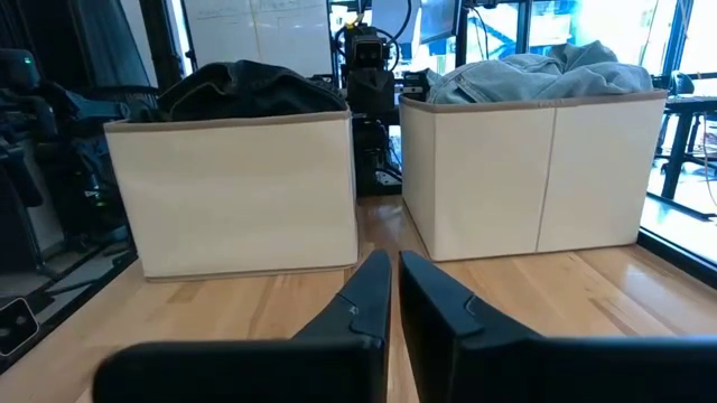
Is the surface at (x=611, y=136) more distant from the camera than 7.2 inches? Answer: Yes
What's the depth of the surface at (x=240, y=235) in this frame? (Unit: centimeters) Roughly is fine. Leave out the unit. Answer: 47
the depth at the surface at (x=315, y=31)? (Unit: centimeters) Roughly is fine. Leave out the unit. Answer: 318
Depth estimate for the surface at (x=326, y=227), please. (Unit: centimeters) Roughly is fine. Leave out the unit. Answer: 47
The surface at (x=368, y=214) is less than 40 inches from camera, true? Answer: Yes
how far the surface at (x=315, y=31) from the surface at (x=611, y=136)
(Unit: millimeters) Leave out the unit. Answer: 3177
